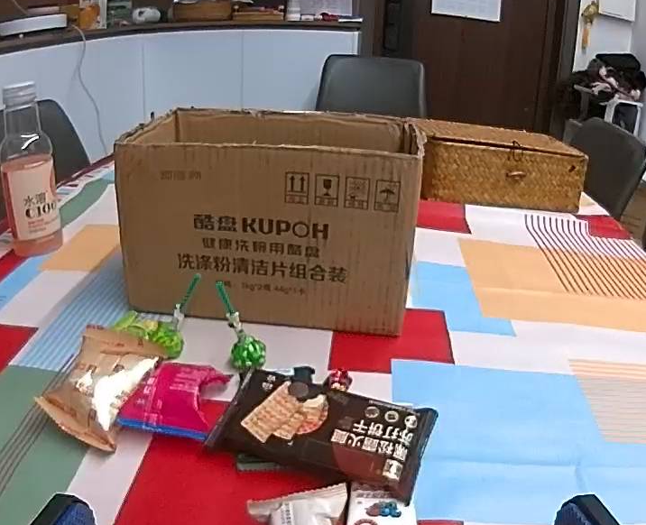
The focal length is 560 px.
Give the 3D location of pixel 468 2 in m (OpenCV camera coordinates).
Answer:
(0.672, -1.241, 2.358)

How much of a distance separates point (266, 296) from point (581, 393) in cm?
25.3

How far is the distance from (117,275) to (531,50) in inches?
97.46

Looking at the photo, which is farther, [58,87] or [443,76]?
[443,76]

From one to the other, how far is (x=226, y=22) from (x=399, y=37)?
833mm

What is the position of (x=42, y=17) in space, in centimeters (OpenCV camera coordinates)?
(-82.8, -76.1, 140.6)

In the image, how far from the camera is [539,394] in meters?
0.375

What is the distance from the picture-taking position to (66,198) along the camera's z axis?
27.93 inches

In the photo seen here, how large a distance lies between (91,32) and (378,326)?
175.4 cm

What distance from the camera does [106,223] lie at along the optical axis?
0.650 metres

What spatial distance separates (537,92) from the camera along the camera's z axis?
2.502 meters

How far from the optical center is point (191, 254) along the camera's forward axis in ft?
1.384

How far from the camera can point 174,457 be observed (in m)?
0.305

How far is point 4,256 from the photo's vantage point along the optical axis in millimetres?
559

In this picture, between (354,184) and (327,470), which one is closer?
(327,470)

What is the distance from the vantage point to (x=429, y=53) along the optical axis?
2484 millimetres

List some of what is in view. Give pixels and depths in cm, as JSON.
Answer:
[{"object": "pink drink bottle", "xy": [31, 176], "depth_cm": 53.1}, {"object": "pink packet", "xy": [172, 401], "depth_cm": 31.6}, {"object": "wicker basket", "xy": [502, 176], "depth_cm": 74.9}, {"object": "gold pouch", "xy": [96, 391], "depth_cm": 31.1}, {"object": "open cardboard box", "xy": [267, 225], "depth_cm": 40.4}, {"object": "small white sachet", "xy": [382, 523], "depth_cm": 25.8}]

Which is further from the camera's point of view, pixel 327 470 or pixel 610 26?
pixel 610 26
